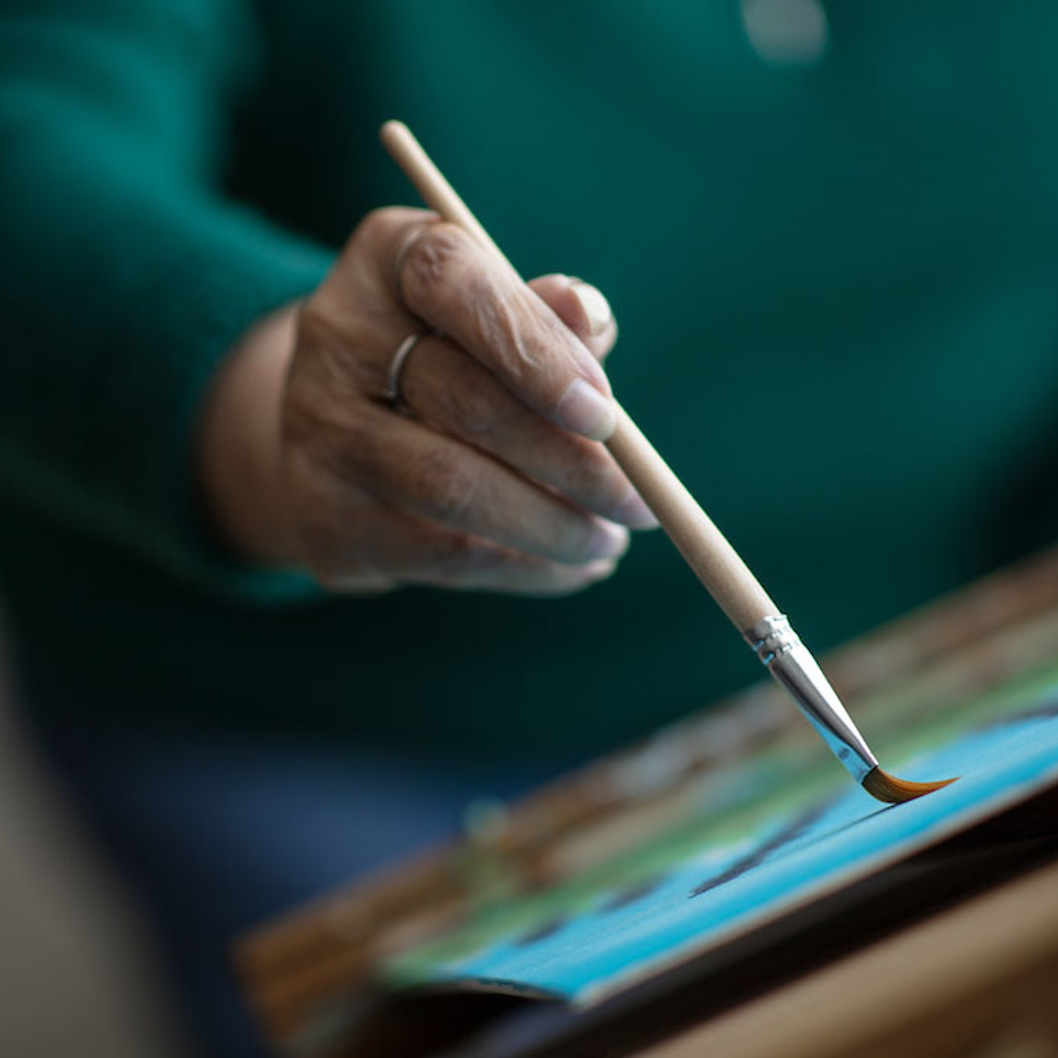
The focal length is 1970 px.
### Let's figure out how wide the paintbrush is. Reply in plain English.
The paintbrush: about 8mm.

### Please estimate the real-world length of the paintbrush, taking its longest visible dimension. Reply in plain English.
Somewhere around 184mm.

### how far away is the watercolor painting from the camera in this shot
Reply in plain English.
456mm or so.

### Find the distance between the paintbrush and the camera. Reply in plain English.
It's roughly 434mm from the lens.

